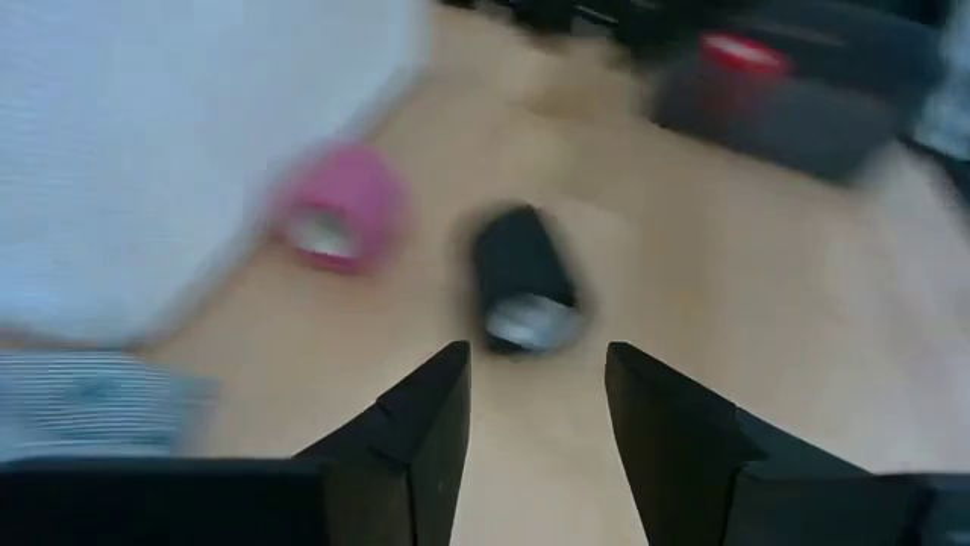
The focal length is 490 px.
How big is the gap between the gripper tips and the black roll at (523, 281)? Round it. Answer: The gap from the gripper tips to the black roll at (523, 281) is around 0.10 m.
